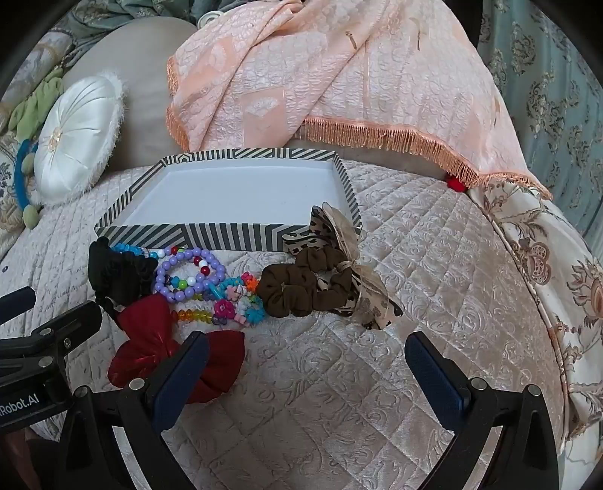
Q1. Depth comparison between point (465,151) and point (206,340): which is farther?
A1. point (465,151)

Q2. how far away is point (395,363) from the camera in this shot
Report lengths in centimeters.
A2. 15.9

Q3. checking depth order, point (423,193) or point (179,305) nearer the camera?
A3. point (179,305)

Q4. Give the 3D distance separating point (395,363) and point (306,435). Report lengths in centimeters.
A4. 8.6

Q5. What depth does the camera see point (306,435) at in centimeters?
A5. 12.0

